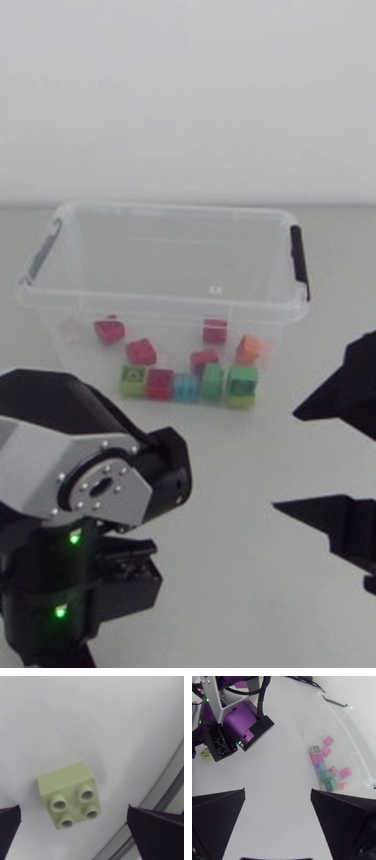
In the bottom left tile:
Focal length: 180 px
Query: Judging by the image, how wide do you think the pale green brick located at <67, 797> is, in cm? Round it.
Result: 3 centimetres
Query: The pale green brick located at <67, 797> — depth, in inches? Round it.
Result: 4 inches
